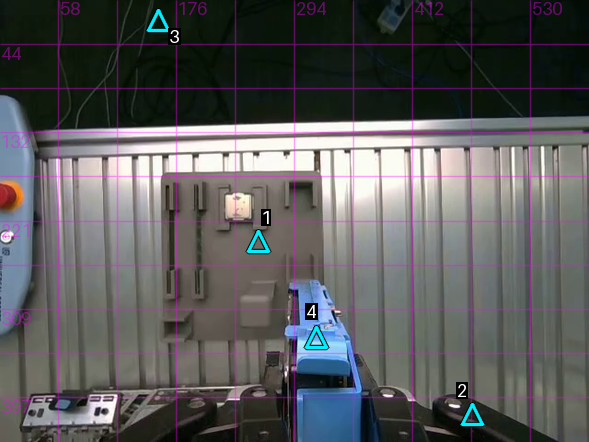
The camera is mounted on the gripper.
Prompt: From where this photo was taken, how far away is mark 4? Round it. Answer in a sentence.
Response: The depth is 5 in.

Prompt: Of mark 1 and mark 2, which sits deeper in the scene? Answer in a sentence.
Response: Mark 1 is the farther one.

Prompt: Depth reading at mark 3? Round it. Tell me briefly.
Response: Depth: 52 in.

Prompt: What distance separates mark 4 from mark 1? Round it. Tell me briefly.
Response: Somewhere around 13 in.

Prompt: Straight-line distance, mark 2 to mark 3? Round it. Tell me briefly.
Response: Around 61 in, point to point.

